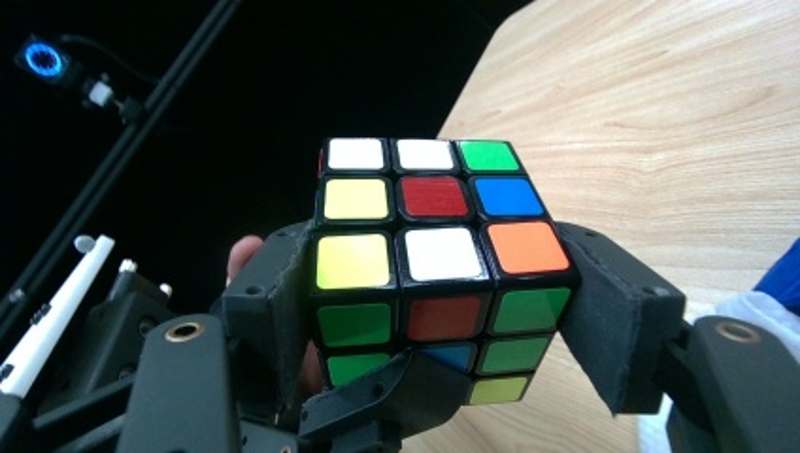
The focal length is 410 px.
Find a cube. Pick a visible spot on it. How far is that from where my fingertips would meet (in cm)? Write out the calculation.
Where the fingertips would meet: at (431, 250), depth: about 11.2 cm
Cube: at (434, 234), depth: about 8.8 cm
Ahead = object depth - fingertip depth = 8.8 - 11.2 = -2.4 cm
Right of the fingertips: about -0.1 cm
Down from the fingertips: about -0.5 cm
Straight-line distance = sqrt(ahead^2 + right^2 + down^2) = sqrt((-2.4)^2 + (-0.1)^2 + (-0.5)^2) = 2.5 cm
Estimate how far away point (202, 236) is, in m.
1.043
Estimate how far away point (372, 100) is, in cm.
117.8
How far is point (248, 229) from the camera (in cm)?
108.0
